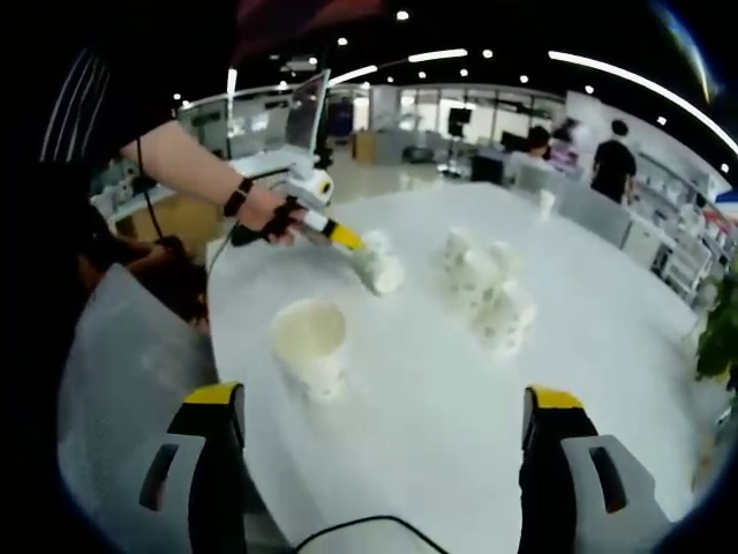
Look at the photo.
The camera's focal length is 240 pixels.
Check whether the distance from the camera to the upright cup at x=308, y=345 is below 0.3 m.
Yes.
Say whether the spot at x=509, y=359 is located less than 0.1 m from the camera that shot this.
No.
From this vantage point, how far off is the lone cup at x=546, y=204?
Approximately 0.736 m.
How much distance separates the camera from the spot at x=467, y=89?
That's 4.073 m.
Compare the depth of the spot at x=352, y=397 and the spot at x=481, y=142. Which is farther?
Probably the spot at x=481, y=142.
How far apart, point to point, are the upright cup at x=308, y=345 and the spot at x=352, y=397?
Looks like 0.079 m.
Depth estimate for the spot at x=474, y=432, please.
Depth: 0.201 m.
